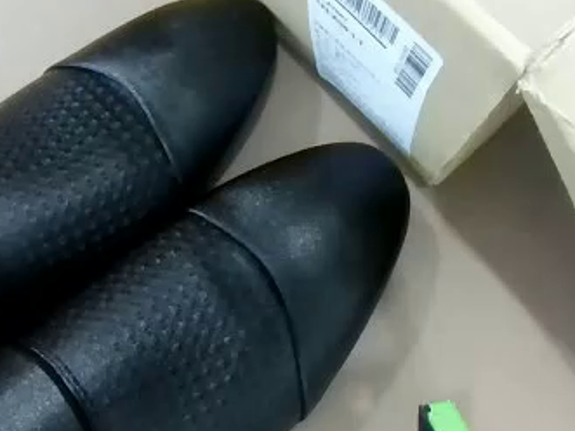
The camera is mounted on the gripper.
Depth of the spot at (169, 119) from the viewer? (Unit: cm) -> About 21.9 cm
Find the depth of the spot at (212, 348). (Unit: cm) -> About 19.7 cm
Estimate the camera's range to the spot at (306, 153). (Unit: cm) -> About 23.4 cm
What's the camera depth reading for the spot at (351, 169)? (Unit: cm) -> About 22.8 cm
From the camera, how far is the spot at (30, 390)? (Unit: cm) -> About 16.2 cm
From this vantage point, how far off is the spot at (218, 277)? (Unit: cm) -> About 20.5 cm
